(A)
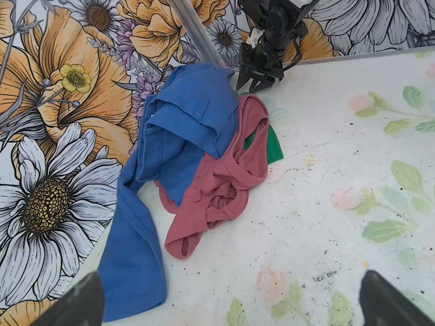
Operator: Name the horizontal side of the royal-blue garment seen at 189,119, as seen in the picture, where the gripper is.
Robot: Right
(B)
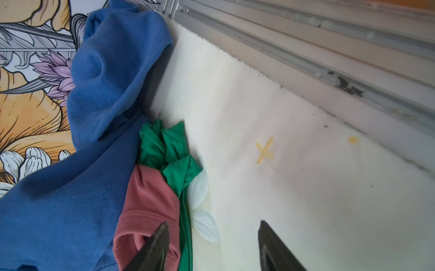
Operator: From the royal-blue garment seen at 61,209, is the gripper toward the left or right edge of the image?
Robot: Right
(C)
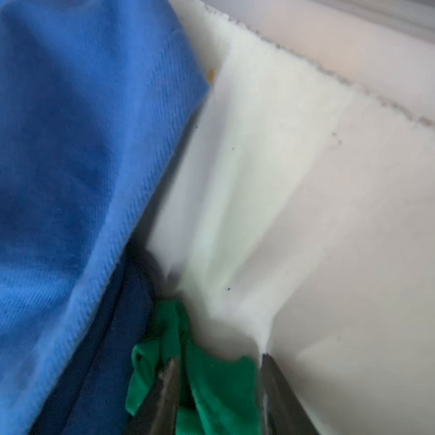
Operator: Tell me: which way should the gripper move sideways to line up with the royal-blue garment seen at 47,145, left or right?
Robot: Left
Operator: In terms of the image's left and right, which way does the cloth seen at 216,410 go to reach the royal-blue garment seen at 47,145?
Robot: Left
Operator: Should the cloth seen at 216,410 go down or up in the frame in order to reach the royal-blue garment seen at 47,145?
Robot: Up
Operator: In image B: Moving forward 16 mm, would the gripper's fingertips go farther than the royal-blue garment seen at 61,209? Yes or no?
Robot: No
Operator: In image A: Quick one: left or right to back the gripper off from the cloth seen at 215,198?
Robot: Right
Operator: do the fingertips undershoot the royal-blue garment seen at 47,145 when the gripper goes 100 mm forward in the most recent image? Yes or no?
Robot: No
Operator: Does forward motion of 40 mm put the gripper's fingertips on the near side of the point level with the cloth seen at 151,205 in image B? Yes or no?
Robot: Yes
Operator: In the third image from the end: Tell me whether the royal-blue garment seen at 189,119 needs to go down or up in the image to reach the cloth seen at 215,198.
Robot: Down
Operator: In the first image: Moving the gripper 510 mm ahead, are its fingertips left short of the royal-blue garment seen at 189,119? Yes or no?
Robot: No
